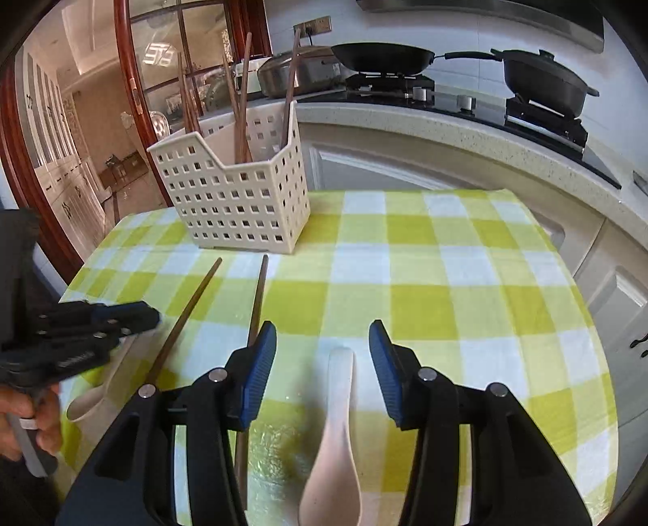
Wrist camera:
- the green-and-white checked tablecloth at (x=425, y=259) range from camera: 24 cm.
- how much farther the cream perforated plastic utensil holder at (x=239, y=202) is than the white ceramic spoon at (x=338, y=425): 10 cm.
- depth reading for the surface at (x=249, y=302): 22 cm.
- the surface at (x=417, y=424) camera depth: 7 cm.
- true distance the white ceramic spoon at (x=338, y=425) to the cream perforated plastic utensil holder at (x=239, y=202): 21 cm.
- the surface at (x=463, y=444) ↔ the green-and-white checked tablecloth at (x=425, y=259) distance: 18 cm.
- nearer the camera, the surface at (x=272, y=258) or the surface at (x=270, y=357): The surface at (x=270, y=357).
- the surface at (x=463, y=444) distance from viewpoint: 11 cm.
